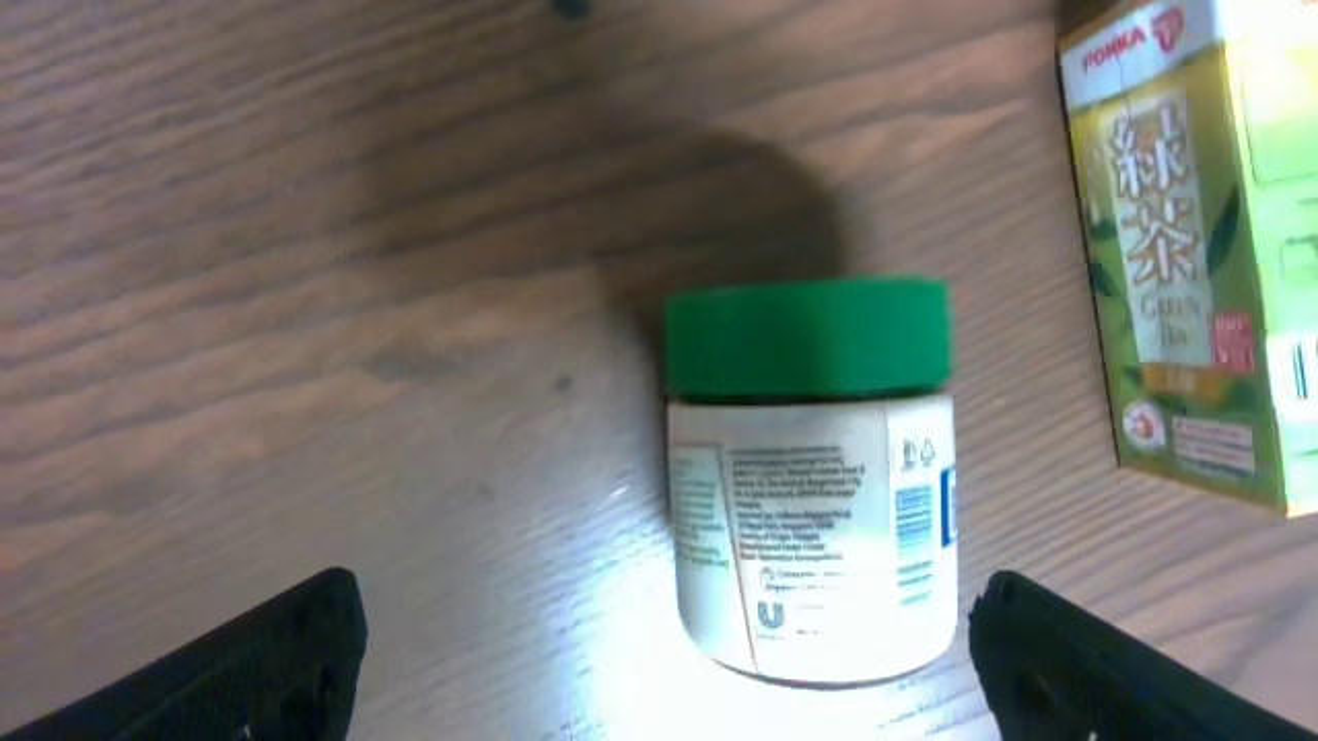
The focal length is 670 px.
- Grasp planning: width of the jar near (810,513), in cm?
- About 6.3 cm
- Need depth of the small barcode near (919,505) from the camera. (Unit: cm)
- About 13.6 cm
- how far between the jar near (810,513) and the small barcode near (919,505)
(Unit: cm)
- About 2.3 cm
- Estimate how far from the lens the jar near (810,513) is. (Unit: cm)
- About 13.4 cm
